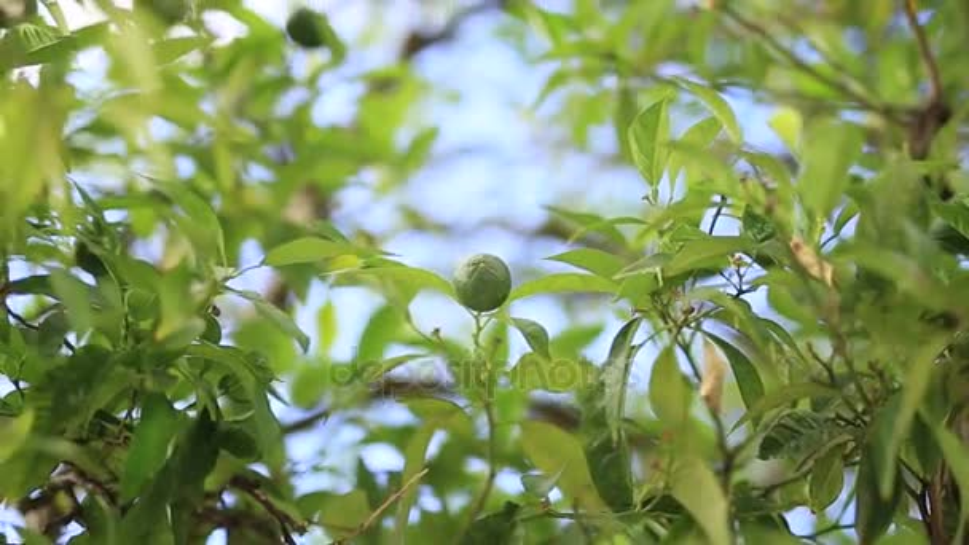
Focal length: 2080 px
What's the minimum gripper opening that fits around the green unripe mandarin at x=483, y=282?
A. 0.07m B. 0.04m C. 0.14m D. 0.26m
B
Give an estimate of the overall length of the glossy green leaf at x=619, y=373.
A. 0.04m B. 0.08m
B
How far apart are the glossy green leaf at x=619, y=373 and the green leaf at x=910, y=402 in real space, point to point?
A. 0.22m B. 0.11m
A
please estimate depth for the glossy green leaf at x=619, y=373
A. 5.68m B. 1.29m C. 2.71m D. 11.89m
B
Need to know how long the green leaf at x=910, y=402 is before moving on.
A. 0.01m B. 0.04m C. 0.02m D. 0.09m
D
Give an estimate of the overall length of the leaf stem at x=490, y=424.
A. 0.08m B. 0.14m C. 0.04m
B
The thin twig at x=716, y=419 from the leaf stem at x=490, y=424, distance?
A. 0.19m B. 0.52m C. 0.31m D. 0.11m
A
